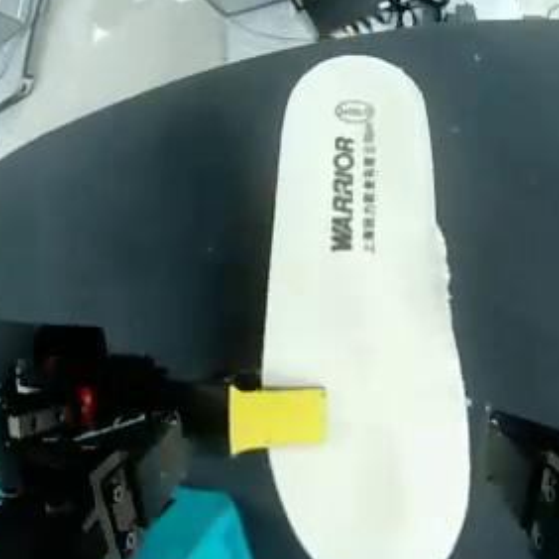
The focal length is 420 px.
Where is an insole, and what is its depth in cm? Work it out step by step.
Pixel: (373, 500)
Edges: (266, 334), (451, 316)
Size in the image = √((451 - 266)² + (334 - 316)²) = 186 px
True size ≈ 7.5 cm
Depth = focal length × true size / size in the image = 420 × 7.5 / 186 = 16.9 cm
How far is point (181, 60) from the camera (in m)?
1.121
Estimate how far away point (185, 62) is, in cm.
111.8
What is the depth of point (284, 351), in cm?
16.4
